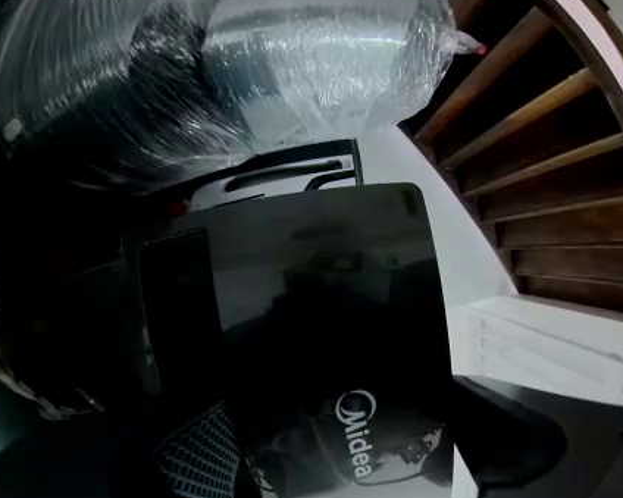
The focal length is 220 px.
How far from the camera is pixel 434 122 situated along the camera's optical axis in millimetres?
1225

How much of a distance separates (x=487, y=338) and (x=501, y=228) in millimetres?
1459

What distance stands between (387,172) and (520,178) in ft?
2.941

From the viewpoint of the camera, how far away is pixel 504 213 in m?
1.156

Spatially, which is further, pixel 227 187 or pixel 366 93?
pixel 227 187

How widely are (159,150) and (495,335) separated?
2.918 meters

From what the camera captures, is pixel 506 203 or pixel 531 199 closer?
pixel 531 199

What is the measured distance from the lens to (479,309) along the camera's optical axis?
1.831 meters

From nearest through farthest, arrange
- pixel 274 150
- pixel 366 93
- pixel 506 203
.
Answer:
1. pixel 366 93
2. pixel 274 150
3. pixel 506 203

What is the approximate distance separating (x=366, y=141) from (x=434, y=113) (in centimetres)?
52.6

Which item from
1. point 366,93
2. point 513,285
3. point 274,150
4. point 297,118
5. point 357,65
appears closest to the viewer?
point 357,65

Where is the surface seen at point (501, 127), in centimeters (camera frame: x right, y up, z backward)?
(93.3, 66.4, -81.9)

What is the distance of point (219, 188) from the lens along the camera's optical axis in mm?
961

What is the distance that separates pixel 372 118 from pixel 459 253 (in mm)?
1465

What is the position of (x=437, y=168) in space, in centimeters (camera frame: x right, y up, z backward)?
(92.2, 63.6, -147.1)

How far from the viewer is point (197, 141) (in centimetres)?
44.2

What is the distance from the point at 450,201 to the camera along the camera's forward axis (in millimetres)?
1483

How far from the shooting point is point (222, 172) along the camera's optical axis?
944 mm

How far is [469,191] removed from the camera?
132.6cm

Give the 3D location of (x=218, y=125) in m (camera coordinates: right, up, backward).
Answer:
(-0.190, 0.246, -0.415)

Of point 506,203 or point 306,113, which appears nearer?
point 306,113

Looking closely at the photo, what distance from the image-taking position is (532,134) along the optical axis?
2.389 ft

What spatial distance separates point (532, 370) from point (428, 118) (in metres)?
2.359
